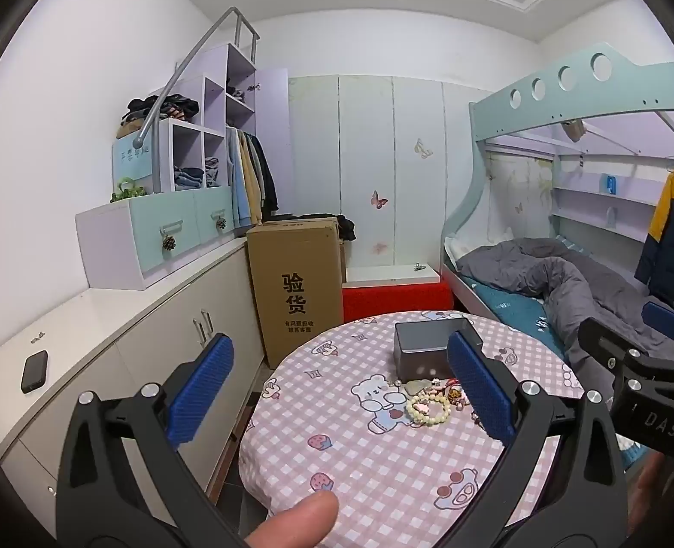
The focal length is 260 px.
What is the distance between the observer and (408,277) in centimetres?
172.6

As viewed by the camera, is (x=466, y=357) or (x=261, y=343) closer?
(x=466, y=357)

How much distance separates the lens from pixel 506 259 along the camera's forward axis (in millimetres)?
1466

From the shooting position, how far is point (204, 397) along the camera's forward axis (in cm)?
8.0

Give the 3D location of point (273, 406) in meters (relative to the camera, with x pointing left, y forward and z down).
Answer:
(0.099, 0.371, 0.208)

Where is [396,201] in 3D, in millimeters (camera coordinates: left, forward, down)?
(-428, 1842, -522)

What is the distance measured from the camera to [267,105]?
154.5 cm

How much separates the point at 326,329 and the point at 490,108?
1.75 m

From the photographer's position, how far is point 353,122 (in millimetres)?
1663

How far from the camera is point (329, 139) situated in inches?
67.30

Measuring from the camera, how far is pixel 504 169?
1688 mm

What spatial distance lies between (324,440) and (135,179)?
1082 millimetres

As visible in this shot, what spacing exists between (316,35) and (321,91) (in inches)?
21.55

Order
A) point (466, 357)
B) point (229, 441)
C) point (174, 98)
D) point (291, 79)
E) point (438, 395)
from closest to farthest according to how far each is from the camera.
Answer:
point (466, 357)
point (438, 395)
point (174, 98)
point (229, 441)
point (291, 79)

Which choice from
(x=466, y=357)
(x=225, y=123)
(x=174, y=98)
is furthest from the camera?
(x=225, y=123)

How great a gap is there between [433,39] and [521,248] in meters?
1.77

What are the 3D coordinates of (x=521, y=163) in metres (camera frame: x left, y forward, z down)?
(-1.524, 1.654, -0.884)

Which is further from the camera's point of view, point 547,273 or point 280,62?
point 280,62

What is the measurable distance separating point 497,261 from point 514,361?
130.4 cm

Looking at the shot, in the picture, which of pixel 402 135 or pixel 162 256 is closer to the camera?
pixel 162 256

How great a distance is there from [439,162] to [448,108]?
45.5cm

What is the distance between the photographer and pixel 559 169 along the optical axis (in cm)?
156.5

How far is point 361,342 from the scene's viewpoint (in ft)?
1.76
